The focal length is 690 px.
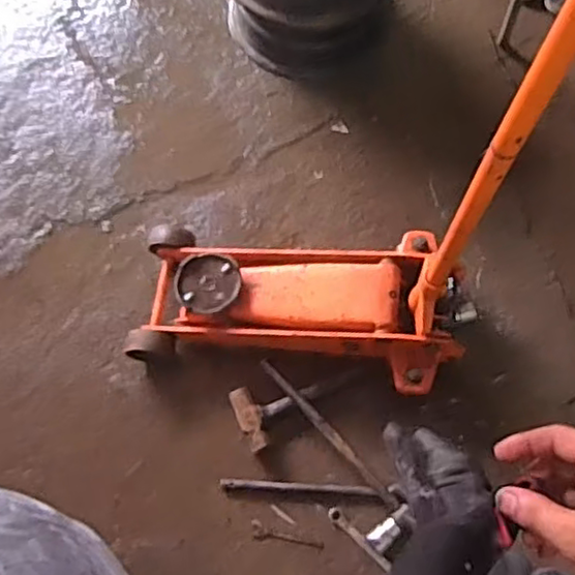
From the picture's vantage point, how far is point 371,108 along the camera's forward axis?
1.680 meters

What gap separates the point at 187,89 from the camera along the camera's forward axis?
175.5 centimetres

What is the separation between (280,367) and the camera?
4.613ft

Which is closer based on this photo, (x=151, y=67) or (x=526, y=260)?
(x=526, y=260)

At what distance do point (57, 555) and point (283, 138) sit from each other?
1169 mm

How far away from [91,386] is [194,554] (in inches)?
15.97

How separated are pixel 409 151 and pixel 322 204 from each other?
0.837ft

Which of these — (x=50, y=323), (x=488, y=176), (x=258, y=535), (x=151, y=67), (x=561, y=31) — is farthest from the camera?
(x=151, y=67)

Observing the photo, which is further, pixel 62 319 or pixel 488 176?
pixel 62 319

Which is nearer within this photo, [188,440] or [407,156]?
[188,440]

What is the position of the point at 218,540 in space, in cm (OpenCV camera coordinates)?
(-12.6, 48.5, 135.4)

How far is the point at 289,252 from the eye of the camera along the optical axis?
140.5 centimetres

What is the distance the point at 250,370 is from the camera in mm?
1417

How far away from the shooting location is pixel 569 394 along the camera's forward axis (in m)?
1.397

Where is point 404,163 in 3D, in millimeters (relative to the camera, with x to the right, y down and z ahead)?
(286, -298, 1631)

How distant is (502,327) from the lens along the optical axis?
1447mm

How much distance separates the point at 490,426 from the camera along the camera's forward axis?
1.394 m

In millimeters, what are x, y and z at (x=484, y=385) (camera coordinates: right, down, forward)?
(418, 206, 1415)

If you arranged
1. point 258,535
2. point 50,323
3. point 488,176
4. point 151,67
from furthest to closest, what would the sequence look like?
point 151,67, point 50,323, point 258,535, point 488,176

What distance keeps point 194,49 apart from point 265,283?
75.4 cm

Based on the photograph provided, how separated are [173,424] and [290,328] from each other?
1.011ft

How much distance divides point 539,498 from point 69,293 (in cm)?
134.4

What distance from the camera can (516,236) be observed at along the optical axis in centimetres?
147.3
